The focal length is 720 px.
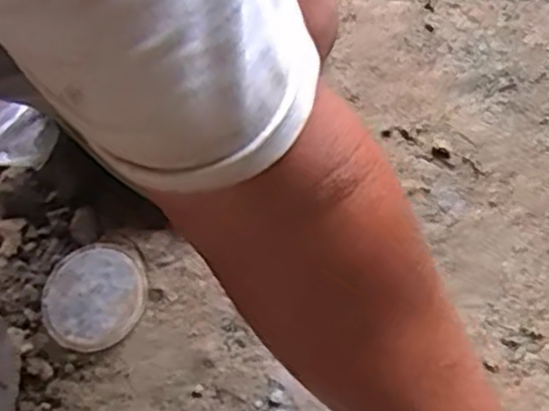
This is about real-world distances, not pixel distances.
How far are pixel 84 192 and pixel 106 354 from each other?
0.16 m

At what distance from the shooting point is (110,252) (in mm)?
713

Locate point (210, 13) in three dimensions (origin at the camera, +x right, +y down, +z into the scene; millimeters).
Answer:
(-20, -61, 225)

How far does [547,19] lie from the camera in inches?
30.46

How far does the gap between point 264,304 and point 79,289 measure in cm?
41.7

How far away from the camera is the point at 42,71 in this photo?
0.766 feet

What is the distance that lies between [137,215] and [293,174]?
46.9cm

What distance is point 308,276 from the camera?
304 mm

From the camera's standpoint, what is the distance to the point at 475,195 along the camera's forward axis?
0.70 m

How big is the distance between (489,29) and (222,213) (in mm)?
585

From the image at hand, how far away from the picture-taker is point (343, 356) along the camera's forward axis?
1.068ft

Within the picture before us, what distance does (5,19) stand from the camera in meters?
0.22

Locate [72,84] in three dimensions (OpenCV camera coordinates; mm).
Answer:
(-63, -38, 231)

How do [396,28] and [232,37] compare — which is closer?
[232,37]

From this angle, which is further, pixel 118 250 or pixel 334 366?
pixel 118 250

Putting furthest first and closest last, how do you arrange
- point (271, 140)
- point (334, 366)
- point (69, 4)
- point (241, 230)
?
point (334, 366), point (241, 230), point (271, 140), point (69, 4)

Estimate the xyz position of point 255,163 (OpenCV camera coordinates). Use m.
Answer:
(-0.006, -0.015, 0.259)

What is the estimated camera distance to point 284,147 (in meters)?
0.26

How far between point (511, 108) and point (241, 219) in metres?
0.53

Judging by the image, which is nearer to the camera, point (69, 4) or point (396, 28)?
point (69, 4)

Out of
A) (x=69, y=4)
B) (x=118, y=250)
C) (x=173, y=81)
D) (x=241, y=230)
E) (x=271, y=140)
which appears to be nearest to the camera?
(x=69, y=4)

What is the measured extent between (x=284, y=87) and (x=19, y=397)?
1.744 feet

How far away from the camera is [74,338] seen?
69.4 cm
